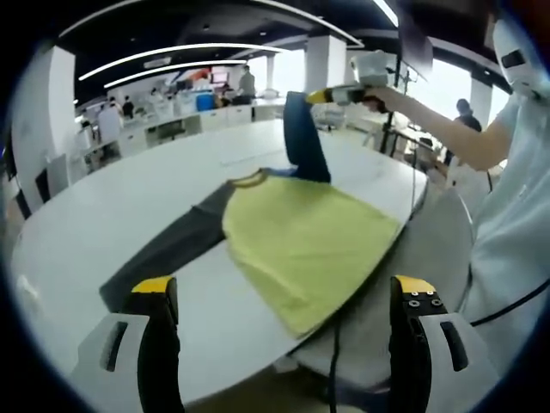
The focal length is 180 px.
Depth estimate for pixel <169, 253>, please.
307 millimetres.
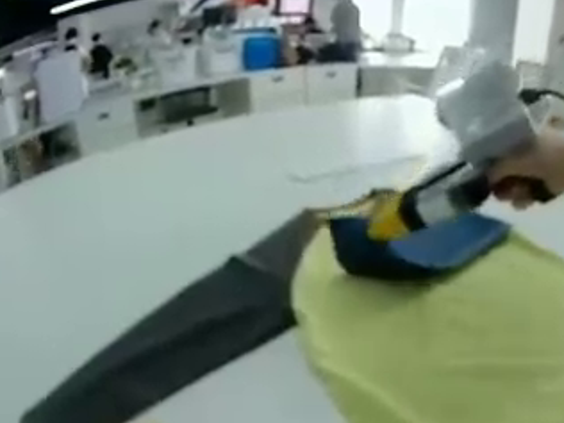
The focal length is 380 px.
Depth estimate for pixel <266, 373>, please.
312 millimetres.
